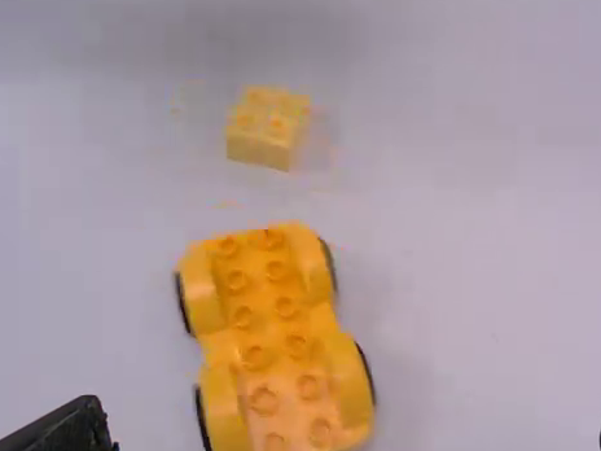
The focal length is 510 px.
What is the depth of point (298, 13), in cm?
33.1
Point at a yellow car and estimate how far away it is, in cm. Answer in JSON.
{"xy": [286, 388], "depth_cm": 18.0}
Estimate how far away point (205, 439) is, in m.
0.176
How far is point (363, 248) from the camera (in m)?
0.240
